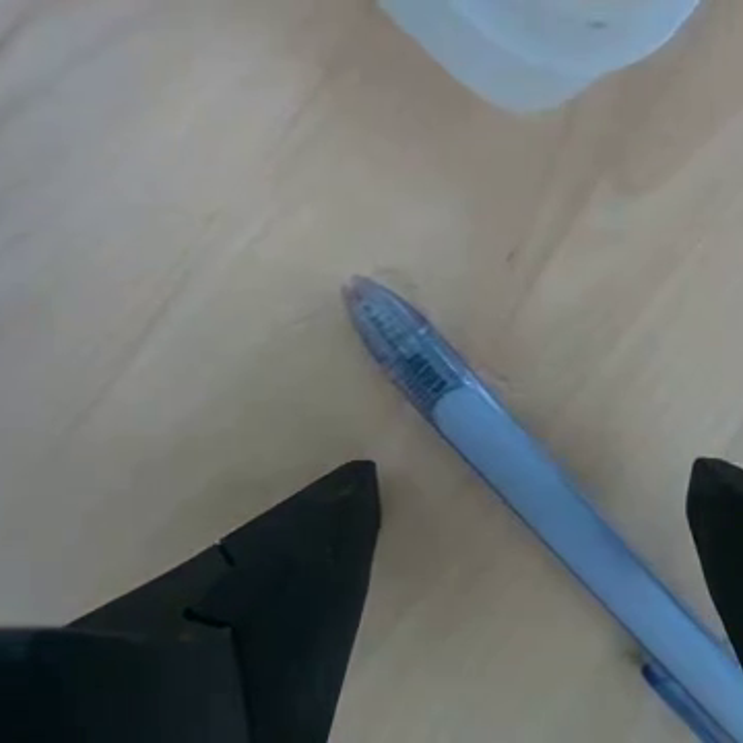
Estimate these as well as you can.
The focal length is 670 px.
Prompt: For a straight-on approach to the greyish-purple pen located at x=500, y=442, what lateral and vertical repositioning does the gripper need first?
Response: I'd say 0 cm left and 1 cm up.

